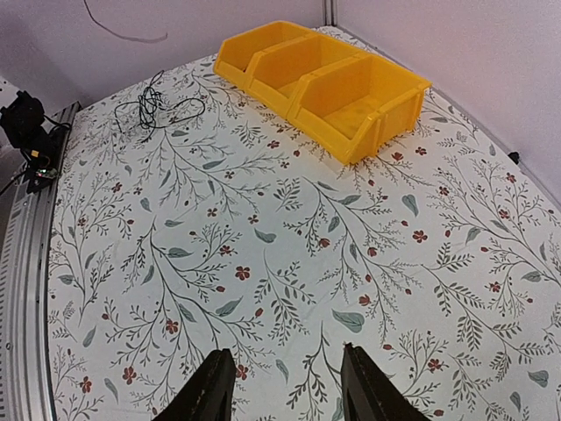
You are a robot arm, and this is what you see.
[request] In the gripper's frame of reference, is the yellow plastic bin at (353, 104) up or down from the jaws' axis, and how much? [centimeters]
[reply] 4.6 centimetres up
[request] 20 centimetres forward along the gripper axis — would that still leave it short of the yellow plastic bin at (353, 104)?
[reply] yes
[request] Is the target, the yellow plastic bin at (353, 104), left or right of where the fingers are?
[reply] right
